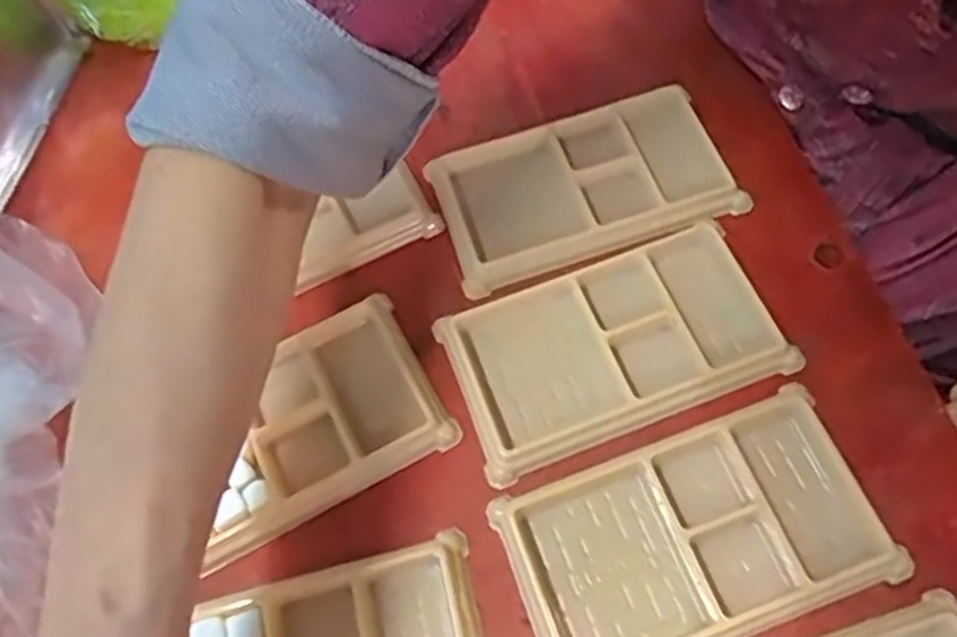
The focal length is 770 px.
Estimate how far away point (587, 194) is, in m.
0.362
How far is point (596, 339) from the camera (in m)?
0.324
